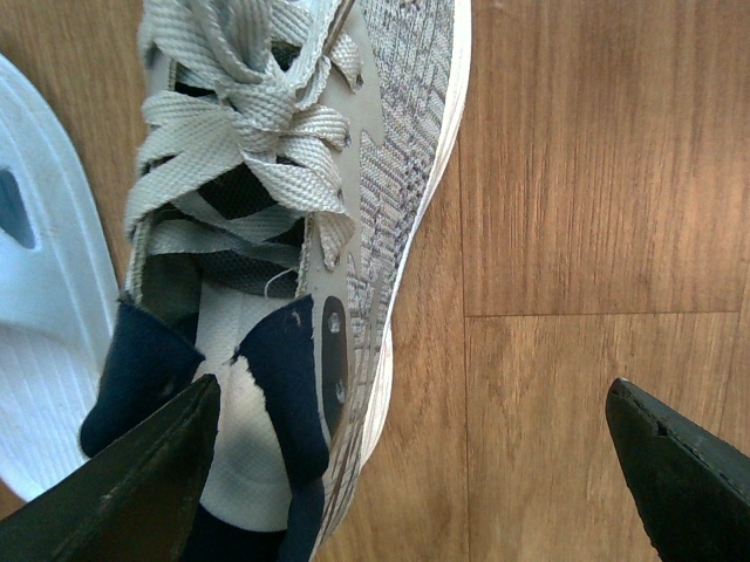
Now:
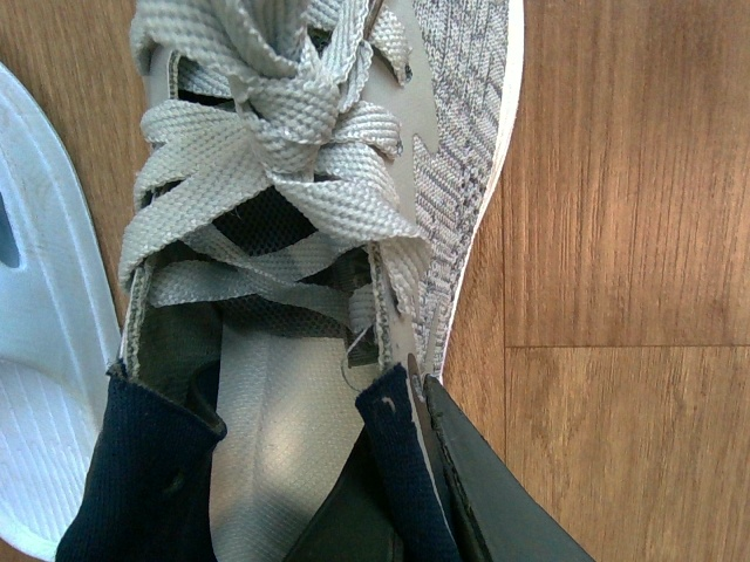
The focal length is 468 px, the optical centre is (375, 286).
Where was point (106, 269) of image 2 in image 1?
[109, 251]
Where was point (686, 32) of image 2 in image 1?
[611, 46]
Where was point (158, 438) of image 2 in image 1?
moved
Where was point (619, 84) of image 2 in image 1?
[557, 89]
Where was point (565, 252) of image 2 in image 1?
[514, 233]
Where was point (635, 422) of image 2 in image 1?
[576, 380]
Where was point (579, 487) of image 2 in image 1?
[530, 438]
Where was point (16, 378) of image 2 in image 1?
[28, 350]
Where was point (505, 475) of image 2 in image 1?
on the gripper
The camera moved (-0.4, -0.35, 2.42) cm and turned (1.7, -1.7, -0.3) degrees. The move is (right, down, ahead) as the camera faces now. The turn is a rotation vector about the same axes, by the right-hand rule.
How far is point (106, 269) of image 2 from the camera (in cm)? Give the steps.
Match in image 1: (109, 251)
Lens distortion: small
Corrected for the turn = (109, 251) rotated by (-1.7, 1.7, 0.3) degrees = (128, 264)
Parallax in x = 128 - 106 = 22 px
Pixels from centre = 128 - 375 = -247 px
Depth = (focal length * move right - pixels from centre * move ahead) / parallax = (468 * (-0.4) - (-247) * 2.42) / 22 = (-187.2 - (-597.74)) / 22 = 410.54 / 22 = 18.7 cm
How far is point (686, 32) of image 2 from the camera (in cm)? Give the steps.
Match in image 1: (611, 46)
Lens distortion: small
Corrected for the turn = (611, 46) rotated by (-1.7, 1.7, 0.3) degrees = (626, 61)
Parallax in x = 626 - 686 = -60 px
Pixels from centre = 626 - 375 = 251 px
Depth = (focal length * move right - pixels from centre * move ahead) / parallax = (468 * (-0.4) - 251 * 2.42) / (-60) = (-187.2 - 607.42) / (-60) = -794.62 / (-60) = 13.2 cm
